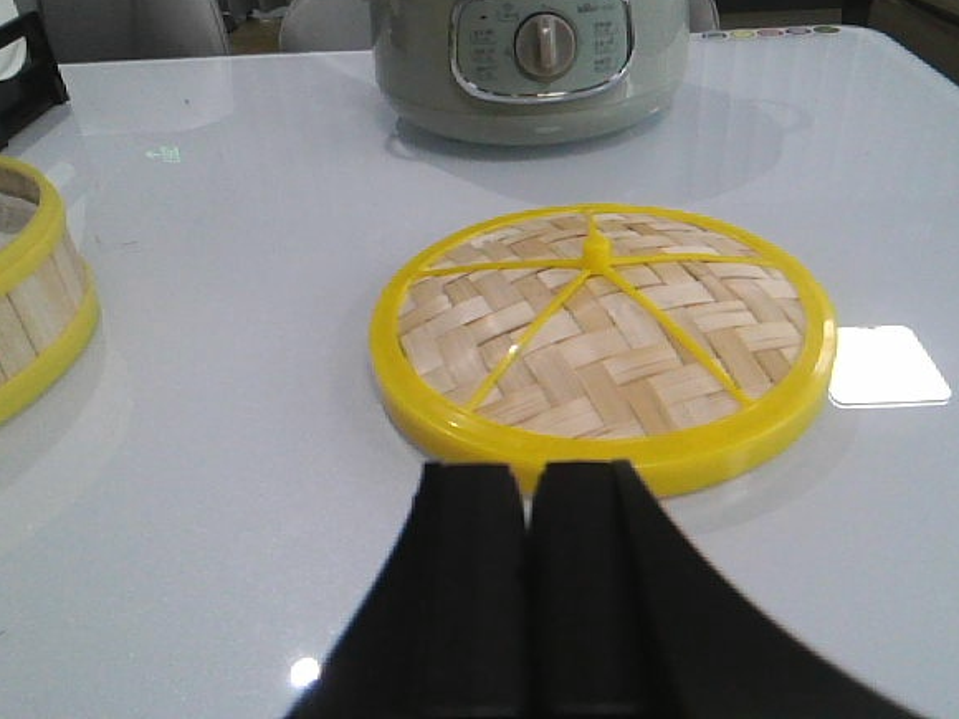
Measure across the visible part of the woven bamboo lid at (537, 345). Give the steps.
Physical size: about 20.8 cm
Edges: (370, 339), (831, 356)
Size in the image = sqrt((831 - 370)^2 + (356 - 339)^2) = 461 px
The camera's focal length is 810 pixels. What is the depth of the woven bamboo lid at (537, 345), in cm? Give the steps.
Depth = focal length * physical size / size in the image = 810 * 20.8 / 461 = 36.5 cm
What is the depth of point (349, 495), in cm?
32.9
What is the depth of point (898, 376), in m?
0.376
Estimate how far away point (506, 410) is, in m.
0.331
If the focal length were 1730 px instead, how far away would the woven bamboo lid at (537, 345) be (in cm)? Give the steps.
Depth = focal length * physical size / size in the image = 1730 * 20.8 / 461 = 78.1 cm
